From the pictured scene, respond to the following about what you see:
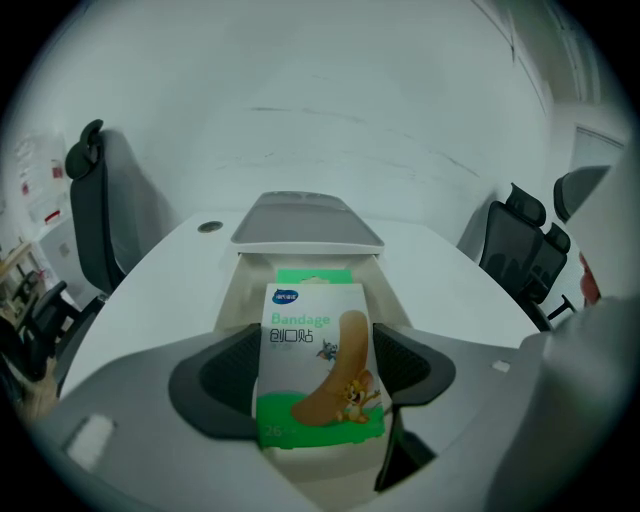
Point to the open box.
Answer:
(232, 301)

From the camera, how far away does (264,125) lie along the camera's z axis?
0.324 meters

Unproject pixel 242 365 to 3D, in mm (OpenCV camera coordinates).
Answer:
(-39, 55, 60)

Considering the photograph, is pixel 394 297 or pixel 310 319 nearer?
pixel 310 319

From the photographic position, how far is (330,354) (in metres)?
0.079

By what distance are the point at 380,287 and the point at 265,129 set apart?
1.540 feet

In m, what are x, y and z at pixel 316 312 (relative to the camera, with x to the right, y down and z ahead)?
(-0.002, 0.038, 0.093)

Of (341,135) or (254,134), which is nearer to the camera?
(254,134)

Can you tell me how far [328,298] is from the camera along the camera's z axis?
0.097 metres

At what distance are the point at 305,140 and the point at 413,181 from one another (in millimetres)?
412

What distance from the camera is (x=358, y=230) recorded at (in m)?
0.223

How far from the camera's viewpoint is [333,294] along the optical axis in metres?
0.099

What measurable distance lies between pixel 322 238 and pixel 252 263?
3.64 inches

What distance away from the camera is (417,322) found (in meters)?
0.200

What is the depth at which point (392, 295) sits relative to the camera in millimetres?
144

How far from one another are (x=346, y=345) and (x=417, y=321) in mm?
189

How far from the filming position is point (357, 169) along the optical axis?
1.437 feet

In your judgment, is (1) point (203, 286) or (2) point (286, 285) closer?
(2) point (286, 285)
